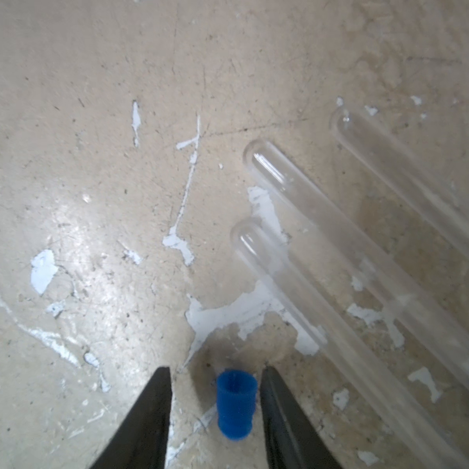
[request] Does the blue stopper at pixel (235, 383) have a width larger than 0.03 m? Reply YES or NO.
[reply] NO.
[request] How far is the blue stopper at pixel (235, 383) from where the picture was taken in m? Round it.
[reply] 0.11 m.
